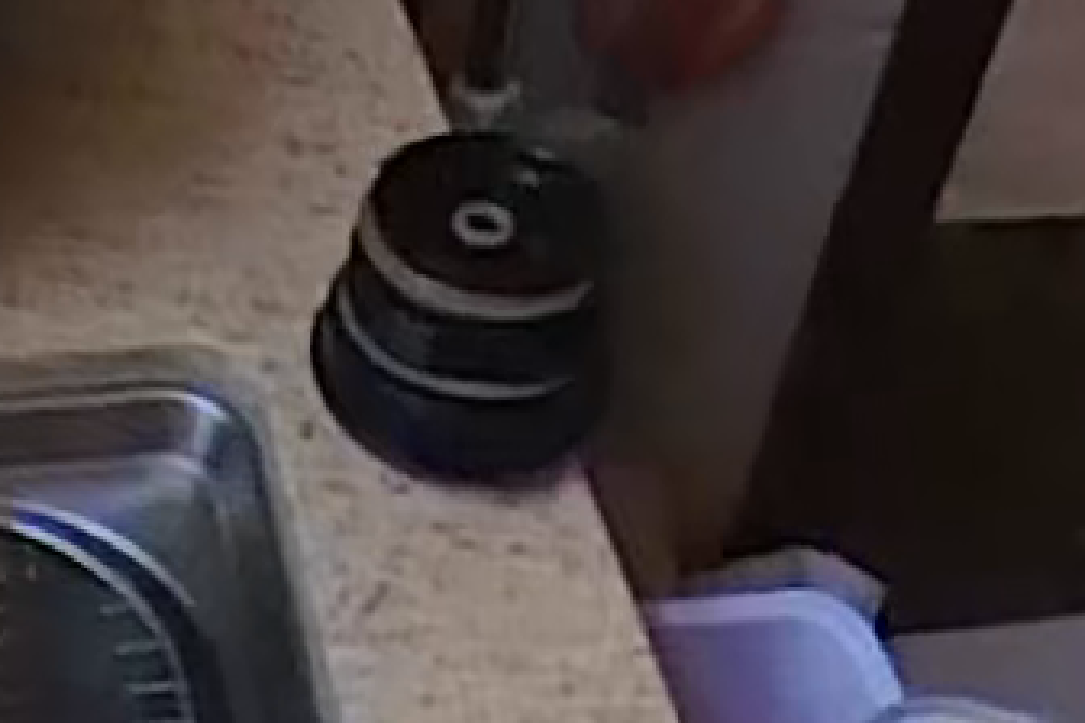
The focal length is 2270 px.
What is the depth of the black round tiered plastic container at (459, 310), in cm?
64.0
